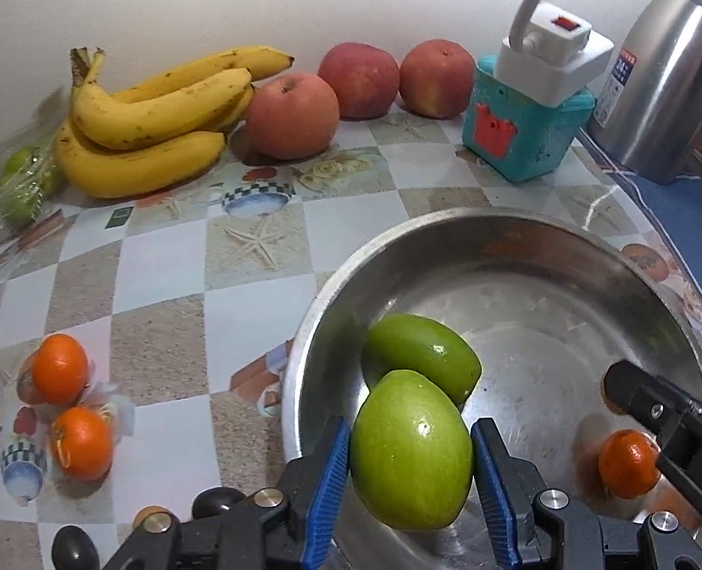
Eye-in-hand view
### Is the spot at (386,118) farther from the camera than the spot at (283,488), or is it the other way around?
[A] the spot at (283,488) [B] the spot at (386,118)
[B] the spot at (386,118)

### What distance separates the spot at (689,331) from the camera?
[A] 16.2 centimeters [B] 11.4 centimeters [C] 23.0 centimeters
[A] 16.2 centimeters

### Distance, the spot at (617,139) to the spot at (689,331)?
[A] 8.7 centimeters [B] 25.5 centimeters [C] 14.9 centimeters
[B] 25.5 centimeters

